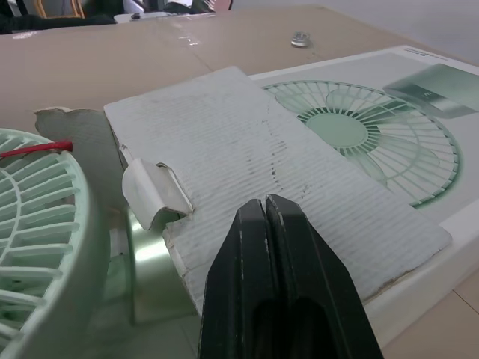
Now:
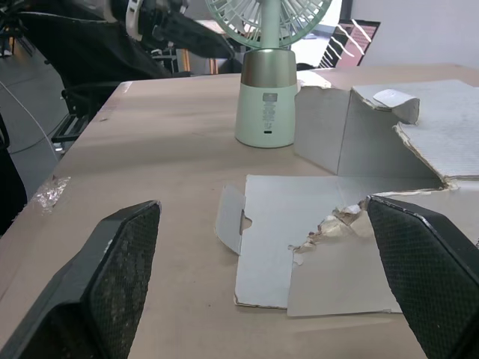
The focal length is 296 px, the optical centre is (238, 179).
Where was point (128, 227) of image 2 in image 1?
on the gripper
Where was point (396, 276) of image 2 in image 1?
on the gripper
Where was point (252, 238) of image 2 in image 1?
hidden
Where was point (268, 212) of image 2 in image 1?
hidden
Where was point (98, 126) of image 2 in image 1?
out of view
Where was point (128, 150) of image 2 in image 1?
out of view
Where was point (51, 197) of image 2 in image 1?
out of view
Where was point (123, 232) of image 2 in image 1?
on the gripper
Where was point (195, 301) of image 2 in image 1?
out of view
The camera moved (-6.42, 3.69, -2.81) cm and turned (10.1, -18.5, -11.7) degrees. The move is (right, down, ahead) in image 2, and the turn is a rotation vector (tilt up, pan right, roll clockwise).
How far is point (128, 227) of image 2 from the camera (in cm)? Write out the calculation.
In image 1: it moves with the camera, so can't triangulate
Depth by eye ~ 7.4 cm
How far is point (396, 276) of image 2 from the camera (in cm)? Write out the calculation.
In image 1: it moves with the camera, so can't triangulate
Depth by eye ~ 8.2 cm
